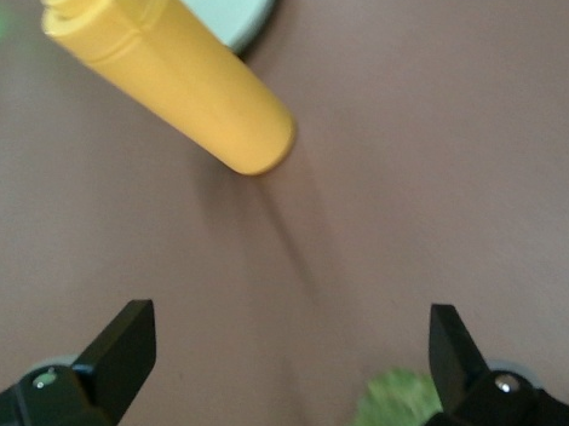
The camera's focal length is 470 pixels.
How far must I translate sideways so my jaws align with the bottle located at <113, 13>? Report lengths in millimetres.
92 millimetres left, approximately.
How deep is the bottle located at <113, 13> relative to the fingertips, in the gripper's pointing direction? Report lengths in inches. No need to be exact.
I'd say 3 inches.
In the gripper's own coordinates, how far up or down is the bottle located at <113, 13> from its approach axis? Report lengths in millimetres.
It's 114 millimetres up.
